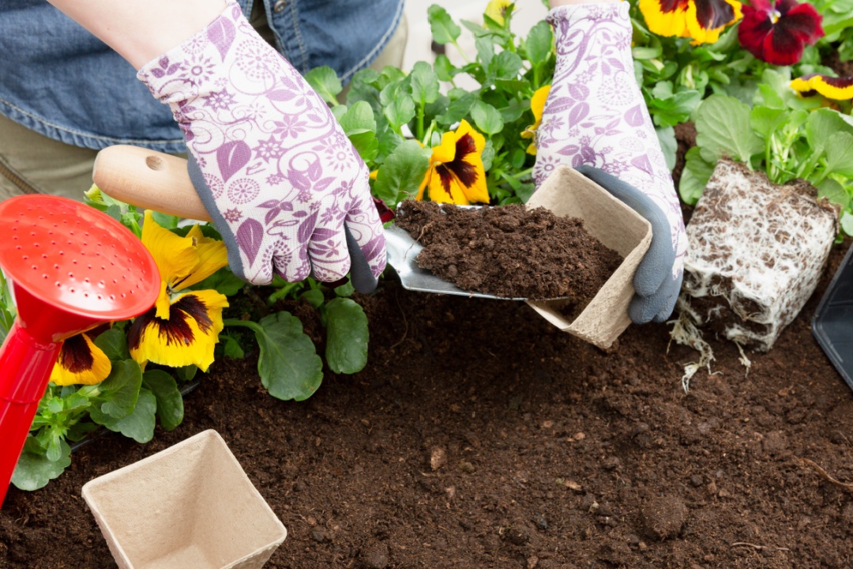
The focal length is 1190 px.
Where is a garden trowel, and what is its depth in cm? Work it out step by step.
Pixel: (554, 193)
Opposite edges: (93, 175), (635, 269)
Apparent span = sqrt((635 - 93)^2 + (269 - 175)^2) = 550 px
Physical span ≈ 28.3 cm
Depth = focal length * physical span / apparent span = 1190 * 28.3 / 550 = 61.2 cm
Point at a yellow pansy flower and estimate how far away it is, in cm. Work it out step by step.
Pixel: (174, 308)
Opposite edges: (173, 366), (193, 226)
Apparent span = sqrt((193 - 173)^2 + (366 - 226)^2) = 141 px
Physical span ≈ 7.0 cm
Depth = focal length * physical span / apparent span = 1190 * 7.0 / 141 = 59.1 cm
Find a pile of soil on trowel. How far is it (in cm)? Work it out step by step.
Pixel: (509, 250)
Opposite edges: (395, 221), (614, 270)
Apparent span = sqrt((614 - 395)^2 + (270 - 221)^2) = 224 px
Physical span ≈ 11.5 cm
Depth = focal length * physical span / apparent span = 1190 * 11.5 / 224 = 61.1 cm
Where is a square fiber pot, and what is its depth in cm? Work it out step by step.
Pixel: (606, 231)
Opposite edges: (583, 175), (608, 347)
Apparent span = sqrt((608 - 583)^2 + (347 - 175)^2) = 174 px
Physical span ≈ 9.3 cm
Depth = focal length * physical span / apparent span = 1190 * 9.3 / 174 = 63.6 cm
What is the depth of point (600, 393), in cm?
67.0
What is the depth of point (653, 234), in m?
0.618
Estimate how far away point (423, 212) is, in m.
0.632
